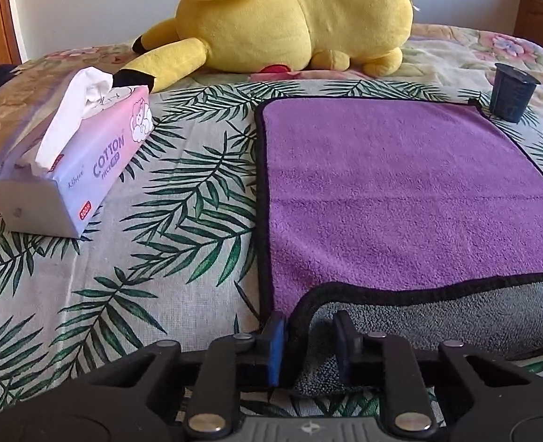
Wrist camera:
Under 0.1 metres from the camera, the point at (166, 248)? Answer in JSON. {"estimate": false}
Tell me how far into the scene the point at (102, 311) sits, measured from the camera. (in m) Answer in JSON. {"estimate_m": 0.18}
The point at (155, 235) or the point at (463, 68), which one's closer? Answer in JSON. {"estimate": "point at (155, 235)"}
I'm trying to figure out how much farther back the point at (467, 81) is than the point at (260, 256). Any idea (m)? Answer in JSON. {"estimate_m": 0.31}
Given 0.41 metres, is the point at (240, 218) nearer the camera than that? Answer in JSON. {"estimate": true}
how far the point at (240, 218) from the point at (166, 248)
(in m) Answer in JSON. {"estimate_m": 0.05}
